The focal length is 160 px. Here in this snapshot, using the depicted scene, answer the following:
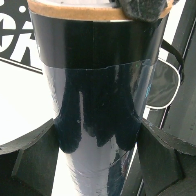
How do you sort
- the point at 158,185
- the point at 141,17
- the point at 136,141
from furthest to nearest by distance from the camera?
the point at 136,141, the point at 158,185, the point at 141,17

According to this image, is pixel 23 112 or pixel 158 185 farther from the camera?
pixel 23 112

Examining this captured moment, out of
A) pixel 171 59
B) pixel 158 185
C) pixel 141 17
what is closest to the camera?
pixel 141 17

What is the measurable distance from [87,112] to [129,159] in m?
0.069

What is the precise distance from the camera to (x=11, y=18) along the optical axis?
402mm

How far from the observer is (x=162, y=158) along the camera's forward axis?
0.080m

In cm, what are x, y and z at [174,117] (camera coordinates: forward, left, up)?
(34.7, -16.8, -4.3)

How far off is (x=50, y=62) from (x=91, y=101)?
2.9 centimetres

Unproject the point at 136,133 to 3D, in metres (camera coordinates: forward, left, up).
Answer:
(0.115, -0.028, -0.026)

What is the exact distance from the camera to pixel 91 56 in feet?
0.229

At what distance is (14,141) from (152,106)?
0.983 feet

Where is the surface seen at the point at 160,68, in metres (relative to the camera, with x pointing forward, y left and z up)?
(0.343, -0.135, 0.064)

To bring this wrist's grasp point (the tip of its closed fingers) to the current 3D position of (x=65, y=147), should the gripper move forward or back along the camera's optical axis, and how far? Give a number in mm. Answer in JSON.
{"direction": "back", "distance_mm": 31}

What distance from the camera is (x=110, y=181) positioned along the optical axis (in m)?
0.130

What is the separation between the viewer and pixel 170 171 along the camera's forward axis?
0.229 ft

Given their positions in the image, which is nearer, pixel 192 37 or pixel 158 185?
pixel 158 185

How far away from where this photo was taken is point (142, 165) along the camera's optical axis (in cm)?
11.6

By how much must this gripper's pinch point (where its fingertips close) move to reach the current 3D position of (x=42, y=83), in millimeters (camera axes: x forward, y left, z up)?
(230, 132, 52)

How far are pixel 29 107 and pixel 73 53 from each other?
342 mm

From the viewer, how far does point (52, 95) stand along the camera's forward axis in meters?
0.096

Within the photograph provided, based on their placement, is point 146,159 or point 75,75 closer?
point 75,75

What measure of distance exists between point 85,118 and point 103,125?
1.1 cm

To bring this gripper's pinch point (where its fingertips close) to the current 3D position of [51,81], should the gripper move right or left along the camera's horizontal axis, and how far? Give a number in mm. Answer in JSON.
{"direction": "left", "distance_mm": 26}

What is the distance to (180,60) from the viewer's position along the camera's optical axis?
35.6cm

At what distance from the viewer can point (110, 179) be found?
127mm

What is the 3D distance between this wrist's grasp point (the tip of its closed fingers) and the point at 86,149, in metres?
0.047
